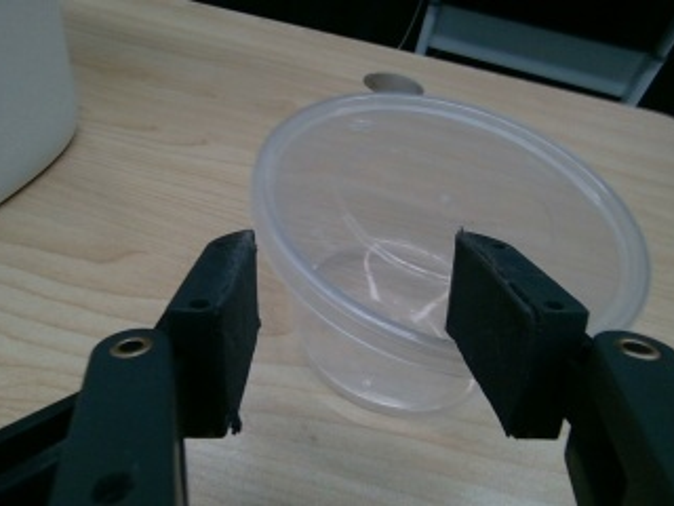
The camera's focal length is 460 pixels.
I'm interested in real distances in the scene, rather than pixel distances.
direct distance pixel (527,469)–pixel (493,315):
10 centimetres
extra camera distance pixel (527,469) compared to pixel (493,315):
7 centimetres
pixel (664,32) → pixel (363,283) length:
179 centimetres
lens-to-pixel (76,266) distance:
19 centimetres
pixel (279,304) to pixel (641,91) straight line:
180 centimetres
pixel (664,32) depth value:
149 centimetres
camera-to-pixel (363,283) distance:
20 centimetres
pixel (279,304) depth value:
19 centimetres
